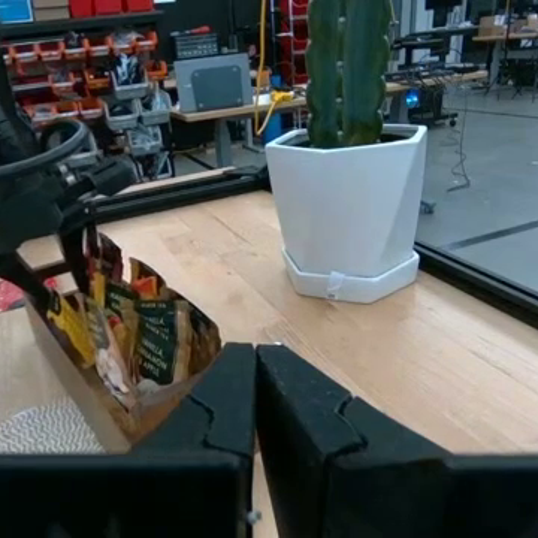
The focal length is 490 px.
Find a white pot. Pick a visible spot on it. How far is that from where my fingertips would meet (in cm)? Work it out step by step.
Where the fingertips would meet: pixel (252, 356), depth ≈ 10.9 cm
White pot: pixel (347, 189), depth ≈ 39.9 cm
Ahead = object depth - fingertip depth = 39.9 - 10.9 = 29.0 cm
Right of the fingertips ≈ 10.6 cm
Down from the fingertips ≈ -8.8 cm
Total distance = sqrt(ahead^2 + right^2 + down^2) = sqrt(29.0^2 + 10.6^2 + (-8.8)^2) = 32.1 cm
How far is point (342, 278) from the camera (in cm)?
44.1
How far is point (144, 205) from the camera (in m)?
0.748
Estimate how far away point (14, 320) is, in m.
0.482
